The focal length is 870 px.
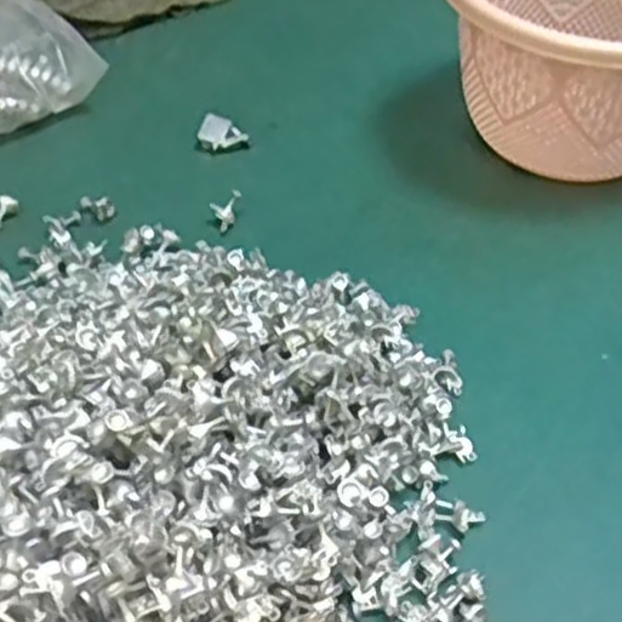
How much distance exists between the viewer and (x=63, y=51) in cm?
46.0

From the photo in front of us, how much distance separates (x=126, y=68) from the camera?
0.502m

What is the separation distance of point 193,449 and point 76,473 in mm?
35

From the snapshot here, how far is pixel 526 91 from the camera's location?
0.392 metres

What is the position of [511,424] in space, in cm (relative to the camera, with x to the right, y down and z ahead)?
(7.7, 4.4, 32.5)

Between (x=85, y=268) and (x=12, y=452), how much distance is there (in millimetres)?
143

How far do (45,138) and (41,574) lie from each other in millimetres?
292

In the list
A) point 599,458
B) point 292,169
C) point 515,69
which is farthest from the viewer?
point 292,169

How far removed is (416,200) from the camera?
0.423 metres

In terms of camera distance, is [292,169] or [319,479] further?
[292,169]

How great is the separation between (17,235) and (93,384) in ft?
0.519

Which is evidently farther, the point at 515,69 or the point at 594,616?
the point at 515,69

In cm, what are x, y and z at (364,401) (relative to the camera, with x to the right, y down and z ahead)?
(1.9, 3.2, 30.3)

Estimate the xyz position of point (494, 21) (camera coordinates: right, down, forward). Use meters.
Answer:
(0.078, -0.121, 0.371)

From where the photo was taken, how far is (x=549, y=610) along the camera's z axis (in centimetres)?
26.8

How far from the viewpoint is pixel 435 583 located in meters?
0.271

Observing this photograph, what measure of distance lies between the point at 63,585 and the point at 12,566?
15 millimetres

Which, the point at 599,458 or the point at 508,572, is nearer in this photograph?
the point at 508,572

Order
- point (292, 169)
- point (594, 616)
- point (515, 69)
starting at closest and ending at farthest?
point (594, 616)
point (515, 69)
point (292, 169)

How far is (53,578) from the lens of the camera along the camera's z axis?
8.33 inches

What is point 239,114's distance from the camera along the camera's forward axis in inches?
18.53

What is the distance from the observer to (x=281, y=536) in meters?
0.255

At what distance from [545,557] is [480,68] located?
23.3 cm
